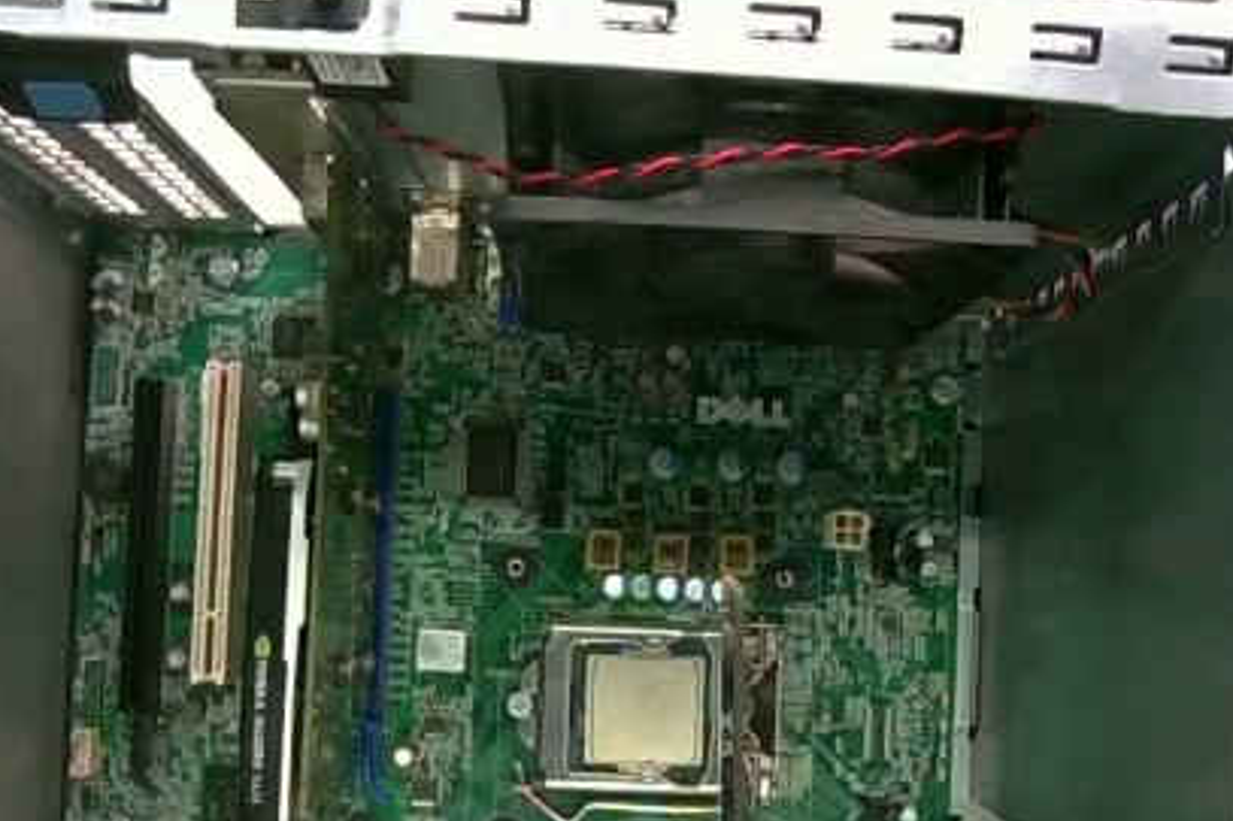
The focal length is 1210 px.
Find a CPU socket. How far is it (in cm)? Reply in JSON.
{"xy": [628, 692], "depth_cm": 33.1}
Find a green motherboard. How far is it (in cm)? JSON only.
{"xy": [413, 546], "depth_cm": 33.4}
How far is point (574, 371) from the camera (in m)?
0.34
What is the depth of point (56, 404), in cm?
31.8
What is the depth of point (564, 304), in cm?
25.6
